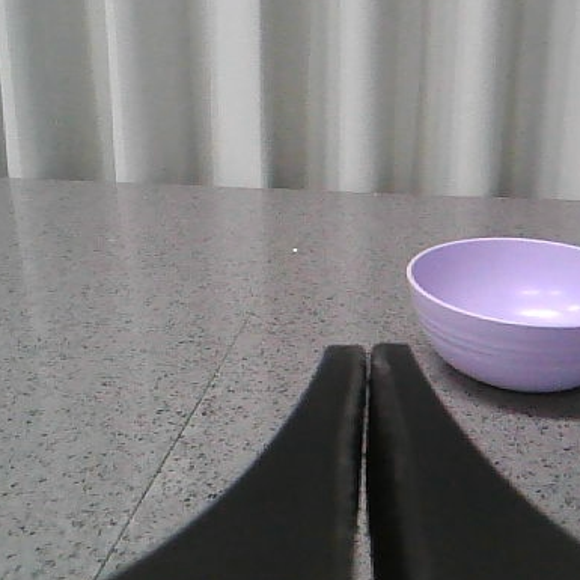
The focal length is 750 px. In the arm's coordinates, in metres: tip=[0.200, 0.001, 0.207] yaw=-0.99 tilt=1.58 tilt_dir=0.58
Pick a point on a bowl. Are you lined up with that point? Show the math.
Bowl: at (485, 303)
Going straight down, the gripper lands: below the picture
Gap right in the picture ≈ 0.082 m
Gap up in the picture ≈ 0.320 m
Picture right, in the arm's axes = (cos(yaw), sin(yaw)) = (cos(-0.99), sin(-0.99)) = (0.549, -0.836)
Picture up, in the arm's axes = (-sin(yaw), cos(yaw)) = (0.836, 0.549)
Move = gap right × picture right + gap up × picture up = 0.082 × (0.549, -0.836) + 0.320 × (0.836, 0.549) = (0.313, 0.107) m
New position = tip + move = (0.200, 0.001) + (0.313, 0.107) = (0.513, 0.108) m
Length of the move = √(0.313² + 0.107²) = 0.331 m
Lined up (within 0.02 m)? 0.331 ≥ 0.02, so no
